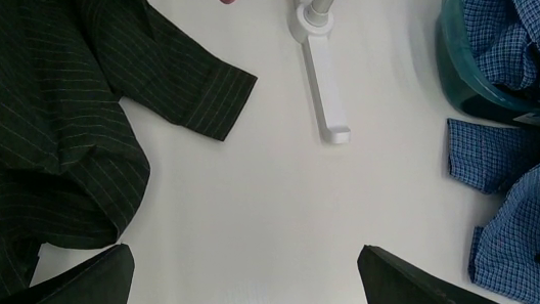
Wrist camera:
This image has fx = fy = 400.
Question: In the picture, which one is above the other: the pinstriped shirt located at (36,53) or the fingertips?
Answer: the pinstriped shirt located at (36,53)

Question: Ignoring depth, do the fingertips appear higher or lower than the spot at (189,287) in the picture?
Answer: higher

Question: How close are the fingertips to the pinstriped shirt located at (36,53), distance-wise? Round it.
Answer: 0.32m

